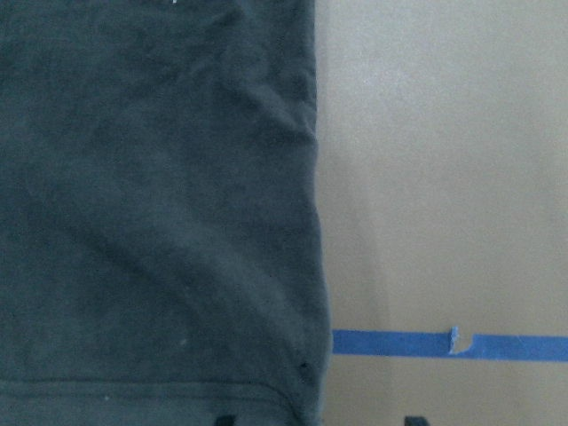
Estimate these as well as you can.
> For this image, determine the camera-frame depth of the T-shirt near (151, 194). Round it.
about 19 cm
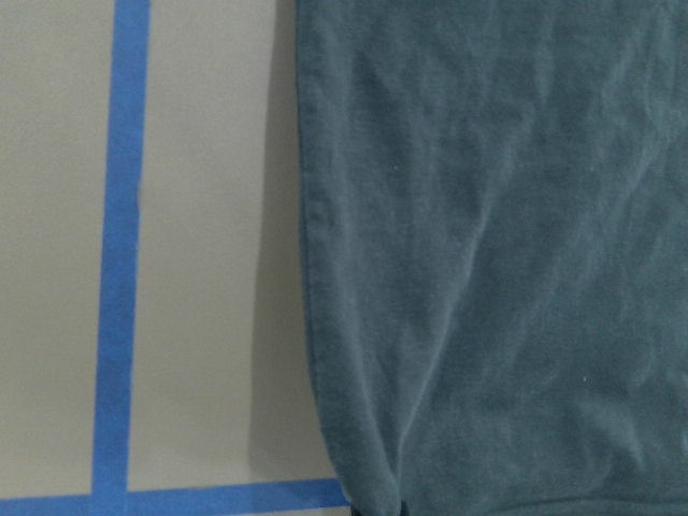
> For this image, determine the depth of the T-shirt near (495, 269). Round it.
about 18 cm
